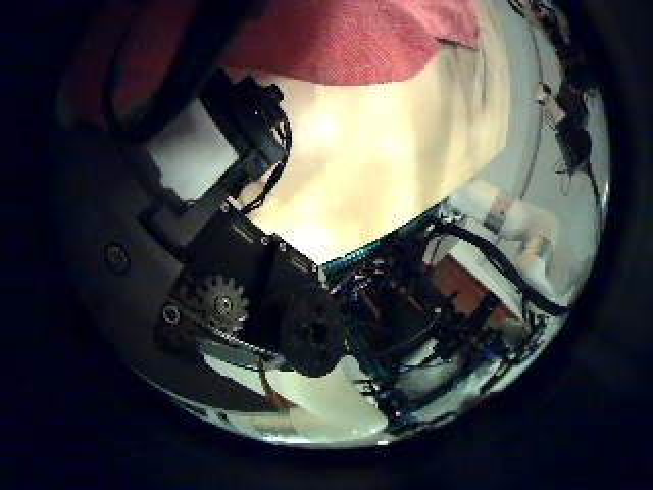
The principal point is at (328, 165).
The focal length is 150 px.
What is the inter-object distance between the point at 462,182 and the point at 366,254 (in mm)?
257

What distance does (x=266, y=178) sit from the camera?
0.124 m

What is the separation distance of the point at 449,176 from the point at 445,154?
0.059m

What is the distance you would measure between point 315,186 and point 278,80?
0.095 metres

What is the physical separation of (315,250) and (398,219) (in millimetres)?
129

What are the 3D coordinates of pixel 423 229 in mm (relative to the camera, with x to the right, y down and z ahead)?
(248, 169, 347)

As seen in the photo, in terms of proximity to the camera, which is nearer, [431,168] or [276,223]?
[276,223]

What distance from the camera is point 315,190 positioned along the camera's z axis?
0.144 m

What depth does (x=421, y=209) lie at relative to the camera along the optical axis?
0.744ft

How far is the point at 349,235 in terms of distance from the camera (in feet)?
0.606

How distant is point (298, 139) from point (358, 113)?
2.24 inches

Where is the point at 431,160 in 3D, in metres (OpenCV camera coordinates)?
(0.144, -0.007, 0.192)

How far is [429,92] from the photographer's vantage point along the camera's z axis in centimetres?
15.2

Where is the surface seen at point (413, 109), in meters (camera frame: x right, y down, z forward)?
(0.093, -0.062, 0.151)

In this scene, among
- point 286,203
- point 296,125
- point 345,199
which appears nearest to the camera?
point 296,125

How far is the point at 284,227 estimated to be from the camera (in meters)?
0.147

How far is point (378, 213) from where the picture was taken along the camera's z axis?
0.188 m

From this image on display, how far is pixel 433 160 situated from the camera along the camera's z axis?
0.637 feet

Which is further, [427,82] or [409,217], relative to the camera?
[409,217]

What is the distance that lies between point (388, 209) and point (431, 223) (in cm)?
26.9

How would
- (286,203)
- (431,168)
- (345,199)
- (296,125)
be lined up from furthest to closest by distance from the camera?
1. (431,168)
2. (345,199)
3. (286,203)
4. (296,125)

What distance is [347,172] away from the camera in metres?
0.150
